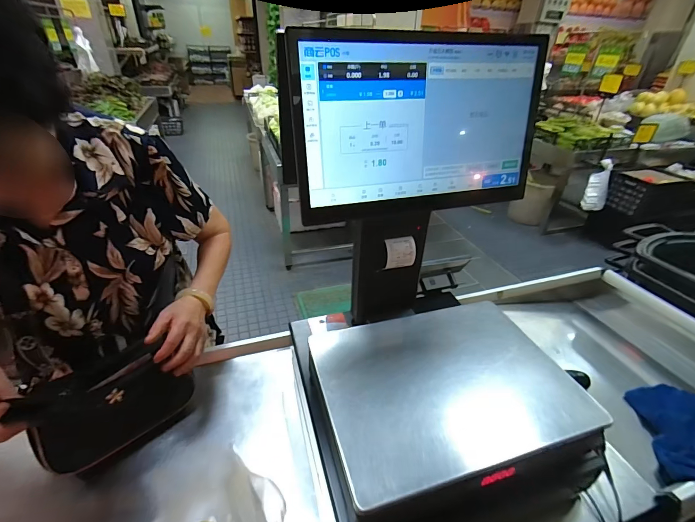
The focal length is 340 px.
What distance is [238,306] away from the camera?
2.246 m

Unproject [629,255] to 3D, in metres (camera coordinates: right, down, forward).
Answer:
(0.919, -0.018, 1.097)

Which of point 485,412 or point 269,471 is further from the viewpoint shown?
point 269,471

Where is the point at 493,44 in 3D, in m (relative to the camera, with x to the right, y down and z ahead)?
(0.196, -0.291, 0.454)

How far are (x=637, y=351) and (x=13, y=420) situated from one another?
142.6cm

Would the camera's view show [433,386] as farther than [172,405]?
No

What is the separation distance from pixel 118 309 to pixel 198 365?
21.1 centimetres

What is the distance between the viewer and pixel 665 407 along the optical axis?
2.503 ft

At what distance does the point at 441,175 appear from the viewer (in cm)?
50.6

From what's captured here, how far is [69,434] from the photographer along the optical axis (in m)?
0.523

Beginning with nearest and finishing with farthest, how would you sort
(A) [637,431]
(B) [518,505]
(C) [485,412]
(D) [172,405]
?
(C) [485,412] → (B) [518,505] → (D) [172,405] → (A) [637,431]

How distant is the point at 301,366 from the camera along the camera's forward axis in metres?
0.647

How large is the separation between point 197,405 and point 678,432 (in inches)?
38.27

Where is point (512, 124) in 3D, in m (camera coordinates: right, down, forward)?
(0.247, -0.205, 0.507)

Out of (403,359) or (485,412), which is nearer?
(485,412)

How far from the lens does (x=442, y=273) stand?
2.968 feet

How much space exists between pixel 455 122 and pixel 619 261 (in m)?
1.018

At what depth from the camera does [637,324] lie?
1.046m

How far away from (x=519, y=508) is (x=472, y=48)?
27.78 inches

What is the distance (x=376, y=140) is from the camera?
455 millimetres

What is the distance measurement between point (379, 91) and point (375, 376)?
0.409m

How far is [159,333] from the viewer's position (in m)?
0.579

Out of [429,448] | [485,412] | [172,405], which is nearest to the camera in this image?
[429,448]
